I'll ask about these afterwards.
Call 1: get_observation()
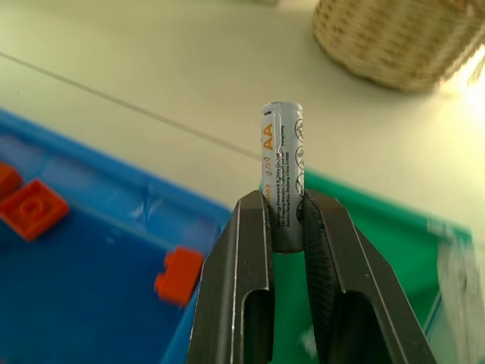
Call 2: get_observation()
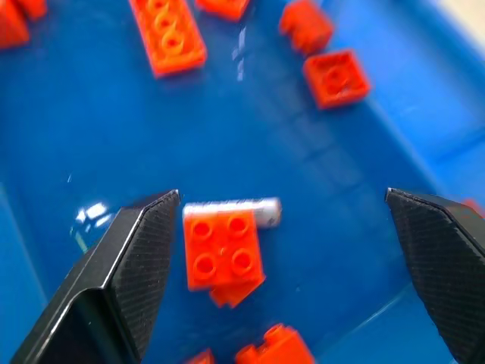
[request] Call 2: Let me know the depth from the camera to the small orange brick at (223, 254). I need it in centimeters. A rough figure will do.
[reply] 13 cm
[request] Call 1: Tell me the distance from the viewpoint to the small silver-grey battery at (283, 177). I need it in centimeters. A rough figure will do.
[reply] 9 cm
